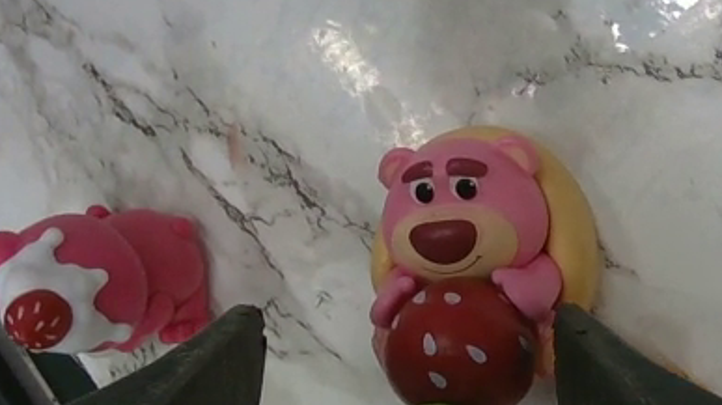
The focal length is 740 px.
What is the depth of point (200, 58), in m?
0.206
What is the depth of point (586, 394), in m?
0.113
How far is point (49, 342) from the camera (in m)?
0.159
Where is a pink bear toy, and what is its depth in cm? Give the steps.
Position in the image: (97, 279)
Endpoints: (85, 212), (110, 348)
Apparent size = sqrt((110 - 85)^2 + (348 - 212)^2) = 138 px
Physical size ≈ 3.4 cm
Depth = focal length * physical size / apparent size = 740 * 3.4 / 138 = 18.2 cm
